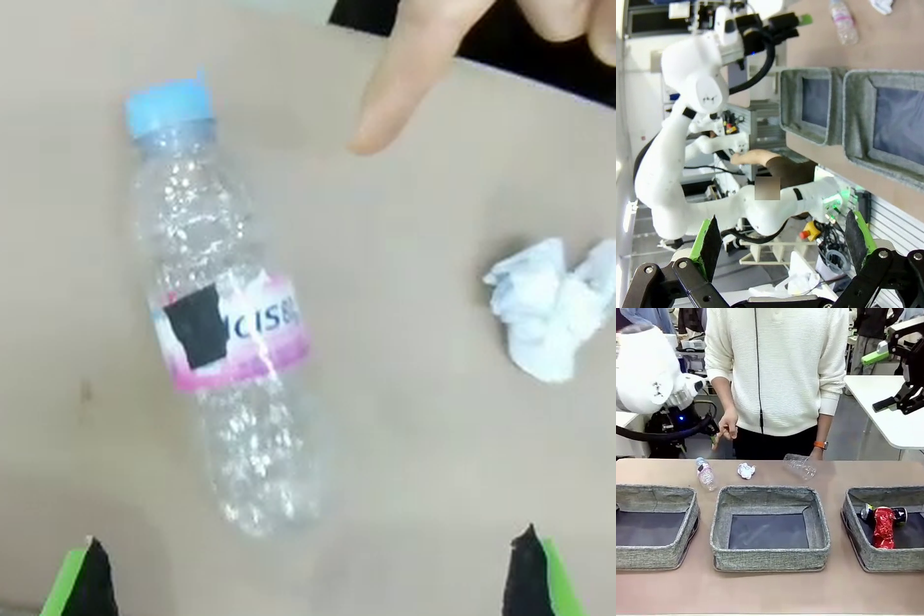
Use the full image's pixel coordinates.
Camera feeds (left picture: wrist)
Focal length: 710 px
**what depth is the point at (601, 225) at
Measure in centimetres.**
33

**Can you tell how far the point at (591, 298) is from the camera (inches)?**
11

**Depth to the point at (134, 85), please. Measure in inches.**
11

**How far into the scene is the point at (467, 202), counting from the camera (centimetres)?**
31

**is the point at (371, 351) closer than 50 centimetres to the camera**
yes

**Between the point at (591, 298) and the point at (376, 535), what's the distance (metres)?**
0.14

